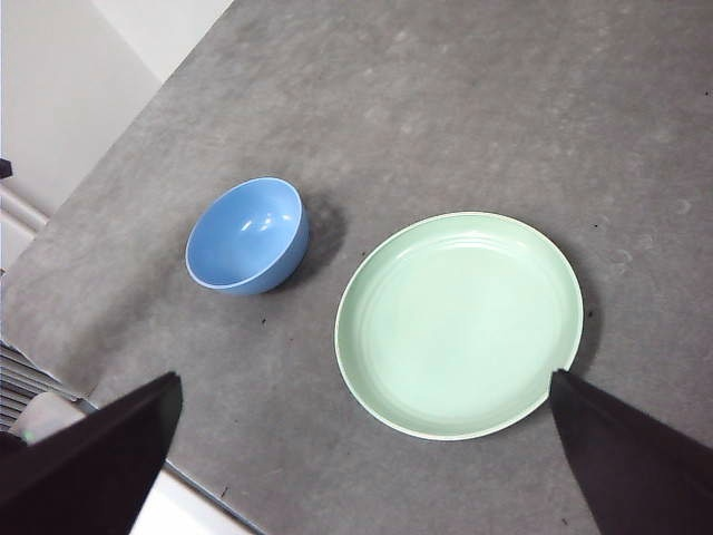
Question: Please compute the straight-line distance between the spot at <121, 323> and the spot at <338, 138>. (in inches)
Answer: approx 13.1 in

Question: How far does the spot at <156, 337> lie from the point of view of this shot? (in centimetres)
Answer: That's 54.7 cm.

